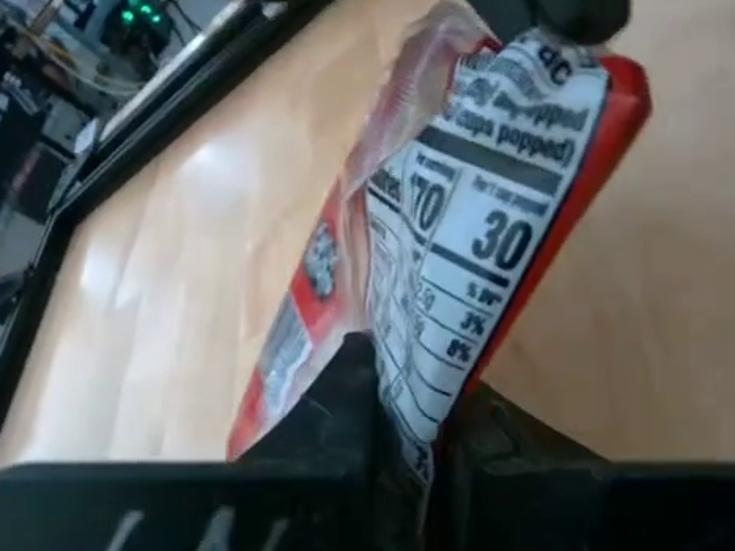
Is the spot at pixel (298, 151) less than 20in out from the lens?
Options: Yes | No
Yes
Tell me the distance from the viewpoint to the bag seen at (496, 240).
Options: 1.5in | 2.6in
2.6in
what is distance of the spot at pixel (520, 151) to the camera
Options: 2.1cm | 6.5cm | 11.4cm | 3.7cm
6.5cm
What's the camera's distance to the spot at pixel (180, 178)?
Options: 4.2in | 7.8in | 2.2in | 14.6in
14.6in
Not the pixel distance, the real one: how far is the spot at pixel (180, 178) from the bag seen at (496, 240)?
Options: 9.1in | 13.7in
13.7in
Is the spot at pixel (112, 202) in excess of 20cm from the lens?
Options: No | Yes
Yes
